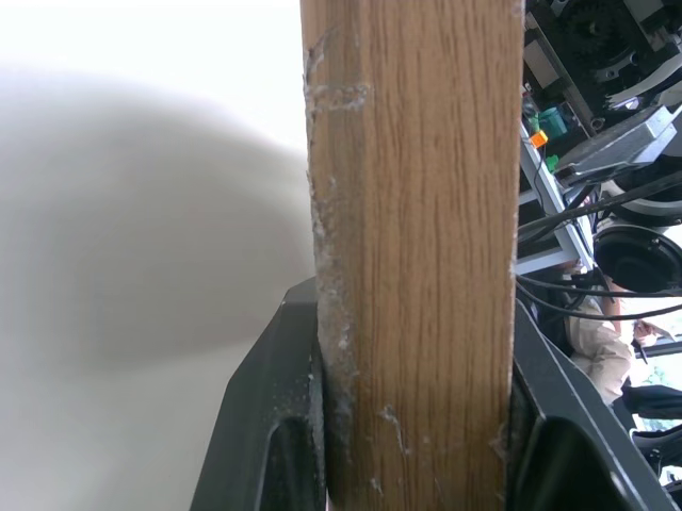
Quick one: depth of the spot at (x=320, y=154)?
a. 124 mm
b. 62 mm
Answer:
b
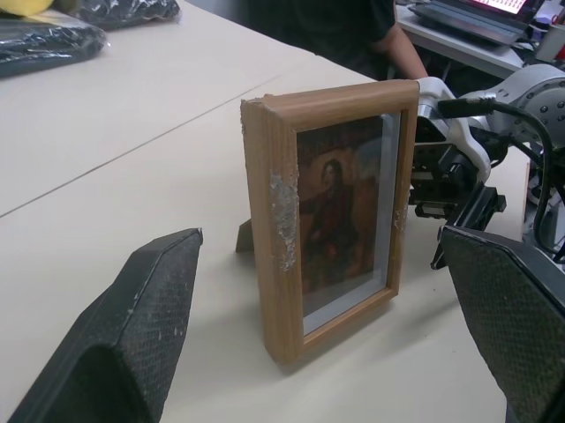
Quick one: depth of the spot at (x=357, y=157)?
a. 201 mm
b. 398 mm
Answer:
a
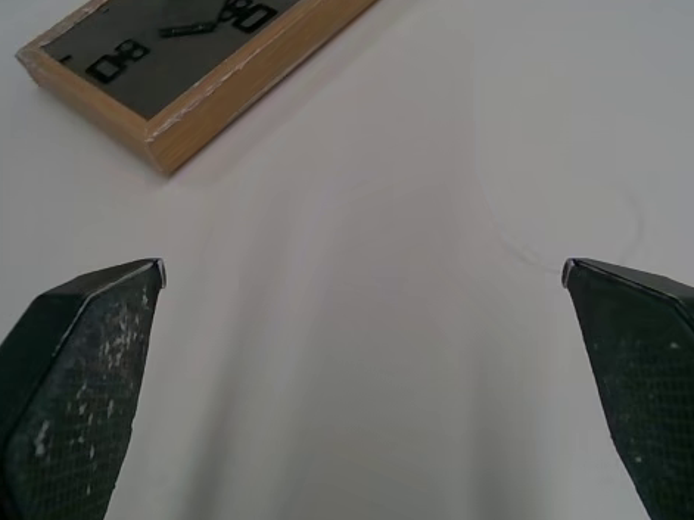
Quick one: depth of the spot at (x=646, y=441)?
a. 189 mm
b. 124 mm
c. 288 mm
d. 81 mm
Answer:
d
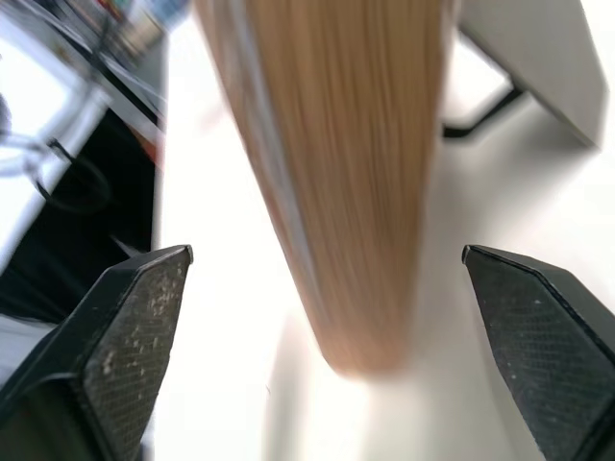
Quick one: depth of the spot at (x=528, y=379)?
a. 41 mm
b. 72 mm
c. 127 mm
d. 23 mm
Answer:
b
